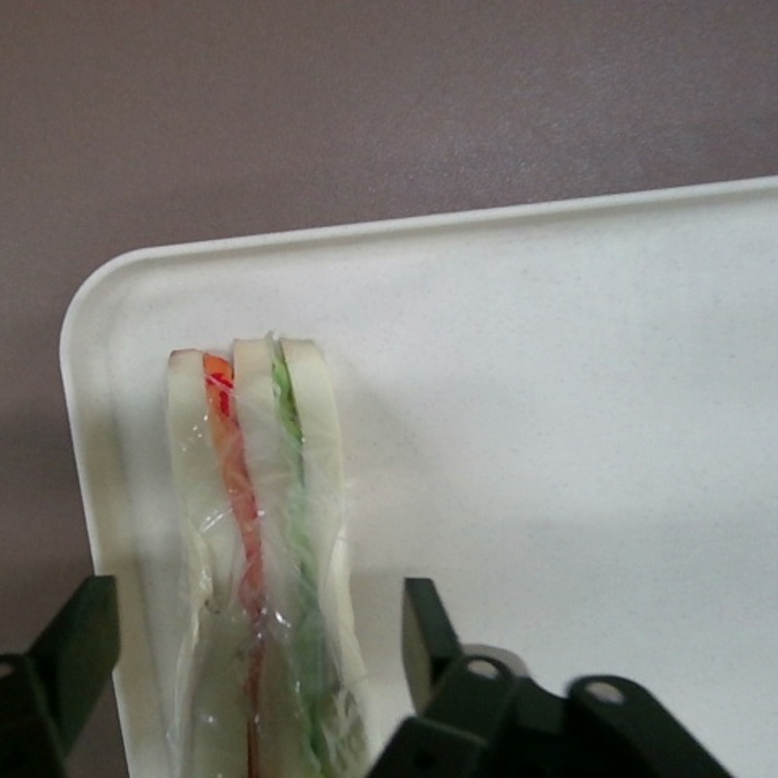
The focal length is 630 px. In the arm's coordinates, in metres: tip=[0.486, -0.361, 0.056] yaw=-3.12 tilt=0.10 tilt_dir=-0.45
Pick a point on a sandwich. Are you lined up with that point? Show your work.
Sandwich: pixel (260, 537)
Going straight down, the gripper lands at: (264, 598)
Error right in the image ≈ -0.001 m
Error up in the image ≈ 0.017 m
Image right, in the arm's axes = (cos(yaw), sin(yaw)) = (cos(-3.12), sin(-3.12)) = (-1.000, -0.022)
Image up, in the arm's axes = (-sin(yaw), cos(yaw)) = (0.022, -1.000)
Move = error right · image right + error up · image up = -0.001 · (-1.000, -0.022) + 0.017 · (0.022, -1.000) = (0.001, -0.017) m
Target = tip + move = (0.486, -0.361) + (0.001, -0.017) = (0.487, -0.378) m
Length of the move = √(0.001² + (-0.017)²) = 0.017 m
Lined up (within 0.02 m)? 0.017 < 0.02, so yes
